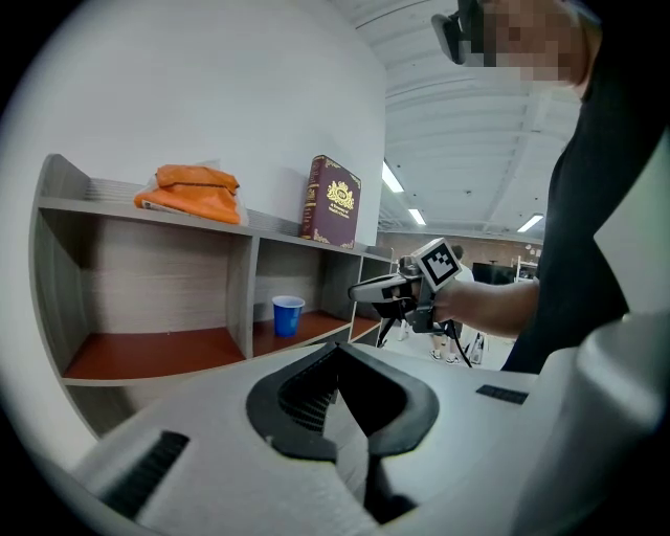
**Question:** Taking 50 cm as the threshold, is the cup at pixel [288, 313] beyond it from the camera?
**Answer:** No.

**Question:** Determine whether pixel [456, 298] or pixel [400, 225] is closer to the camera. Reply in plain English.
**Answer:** Going with pixel [456, 298].

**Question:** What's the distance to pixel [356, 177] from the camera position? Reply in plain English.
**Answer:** 43.4 cm from the camera.

